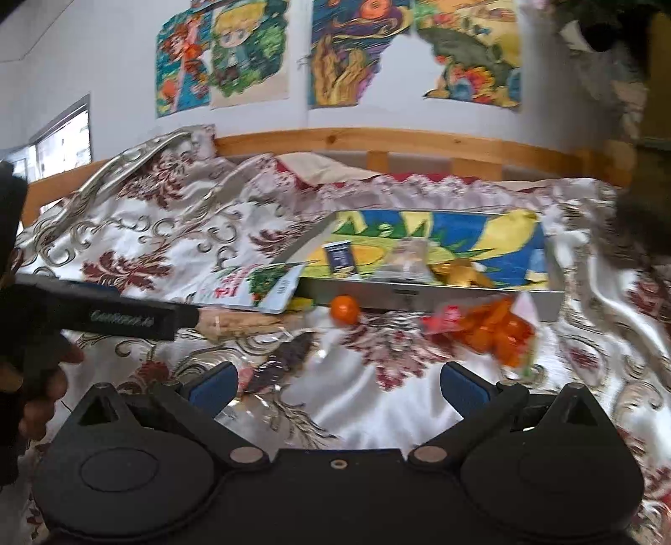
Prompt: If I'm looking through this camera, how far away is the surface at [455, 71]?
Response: Roughly 22.4 inches.

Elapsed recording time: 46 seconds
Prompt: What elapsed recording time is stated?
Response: 46 seconds

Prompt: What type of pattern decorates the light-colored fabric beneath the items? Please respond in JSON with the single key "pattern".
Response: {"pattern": "floral with scrollwork"}

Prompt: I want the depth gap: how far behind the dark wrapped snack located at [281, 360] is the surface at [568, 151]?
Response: Roughly 11.7 inches.

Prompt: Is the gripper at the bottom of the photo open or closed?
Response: It is open.

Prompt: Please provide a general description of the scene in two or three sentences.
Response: A black two-jawed gripper is positioned in front of a patterned fabric surface on which a shallow tray, a small round orange item and several packaged items are resting. A wooden rail runs behind the fabric, and colorful pictures hang on the white wall beyond it. At the left, a hand is holding a black device.

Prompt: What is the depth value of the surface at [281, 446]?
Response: Roughly 7.8 inches.

